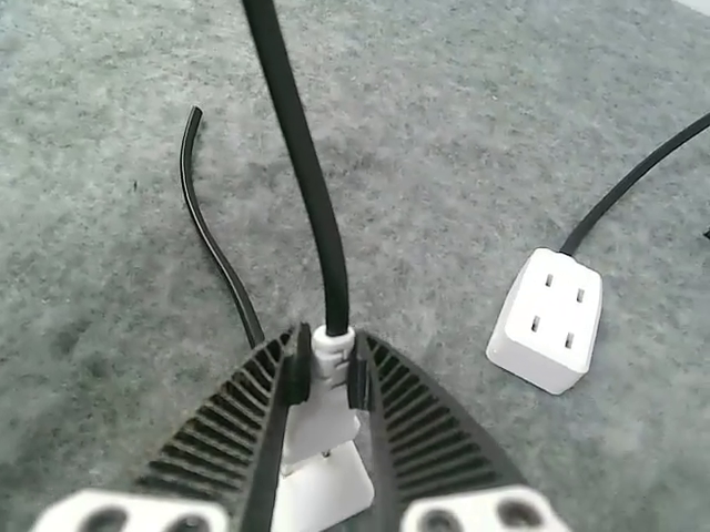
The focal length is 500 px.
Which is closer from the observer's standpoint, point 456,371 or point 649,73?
point 456,371

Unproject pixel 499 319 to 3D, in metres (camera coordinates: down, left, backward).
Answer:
(0.019, -0.048, -0.183)

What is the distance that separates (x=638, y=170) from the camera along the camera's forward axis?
0.234m

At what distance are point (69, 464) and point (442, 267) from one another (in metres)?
0.143

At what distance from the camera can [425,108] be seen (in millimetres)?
252

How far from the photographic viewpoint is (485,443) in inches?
3.59

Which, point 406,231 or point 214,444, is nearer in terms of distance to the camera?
point 214,444

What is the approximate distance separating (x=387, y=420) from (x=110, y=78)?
0.224m

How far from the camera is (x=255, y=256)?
19.5cm

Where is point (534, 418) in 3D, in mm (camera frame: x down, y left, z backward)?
(52, -57, -172)

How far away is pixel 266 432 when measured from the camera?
0.097 metres

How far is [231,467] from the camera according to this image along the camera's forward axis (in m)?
0.087

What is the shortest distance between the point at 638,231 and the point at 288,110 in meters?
0.181

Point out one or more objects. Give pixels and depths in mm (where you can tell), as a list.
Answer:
- thinner black cable [212, 243]
- white plug [322, 448]: 139 mm

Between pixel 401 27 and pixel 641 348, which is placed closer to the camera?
pixel 641 348

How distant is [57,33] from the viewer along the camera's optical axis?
0.254 metres

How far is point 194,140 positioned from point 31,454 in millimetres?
138

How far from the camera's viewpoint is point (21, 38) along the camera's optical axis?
250 millimetres
